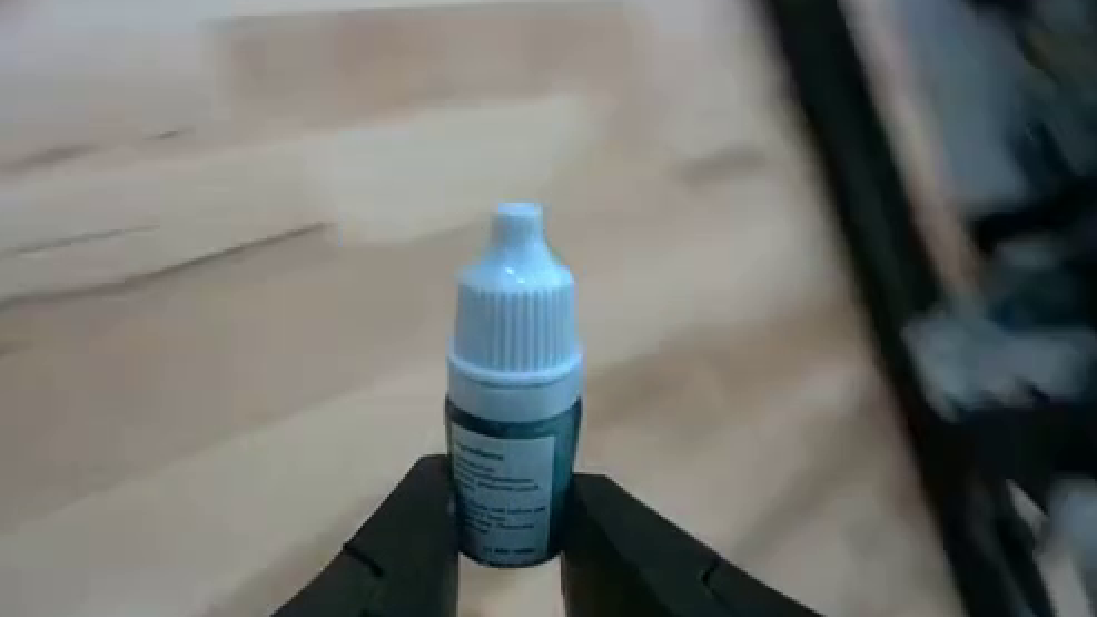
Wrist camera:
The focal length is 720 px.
How long is the bottle physically?
Probably 4.8 centimetres.
Planning a pinch grasp: is the bottle narrower than the 3 centimetres finger gap? Yes or no?
Yes
